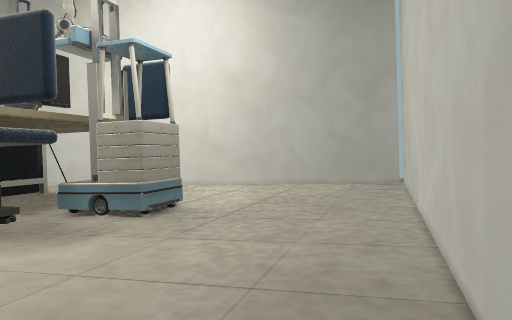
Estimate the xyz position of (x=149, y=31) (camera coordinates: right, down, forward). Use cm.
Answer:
(-141.9, -171.2, 549.0)

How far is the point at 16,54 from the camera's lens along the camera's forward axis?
2.358 m

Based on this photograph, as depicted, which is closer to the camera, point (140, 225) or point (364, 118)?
point (140, 225)

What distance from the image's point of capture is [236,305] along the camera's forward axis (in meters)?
1.031

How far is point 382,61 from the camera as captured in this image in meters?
4.605

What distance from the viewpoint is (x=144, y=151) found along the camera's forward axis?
2.648 meters

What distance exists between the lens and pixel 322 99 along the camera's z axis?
4817 millimetres

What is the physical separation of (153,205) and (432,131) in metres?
1.823

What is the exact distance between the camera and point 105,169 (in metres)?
2.711

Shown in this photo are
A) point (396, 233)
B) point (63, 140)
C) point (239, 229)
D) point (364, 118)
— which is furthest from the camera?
point (63, 140)

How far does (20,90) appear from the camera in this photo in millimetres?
2356

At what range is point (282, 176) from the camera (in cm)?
498.4

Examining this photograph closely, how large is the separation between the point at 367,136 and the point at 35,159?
12.827 ft

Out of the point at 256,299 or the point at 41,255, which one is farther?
the point at 41,255

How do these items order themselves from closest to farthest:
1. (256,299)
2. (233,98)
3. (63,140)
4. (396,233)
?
(256,299) → (396,233) → (233,98) → (63,140)

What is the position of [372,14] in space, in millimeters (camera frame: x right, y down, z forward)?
(1308, -1633, 4625)

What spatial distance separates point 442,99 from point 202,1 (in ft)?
14.774

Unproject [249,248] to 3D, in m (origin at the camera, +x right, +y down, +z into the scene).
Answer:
(-0.026, 0.354, 1.649)

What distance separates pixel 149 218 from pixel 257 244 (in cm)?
106.3

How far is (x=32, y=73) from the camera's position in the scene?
2.327 meters

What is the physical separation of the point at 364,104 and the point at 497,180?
4.119m

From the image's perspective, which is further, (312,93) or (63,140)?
(63,140)

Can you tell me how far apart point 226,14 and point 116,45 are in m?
2.712
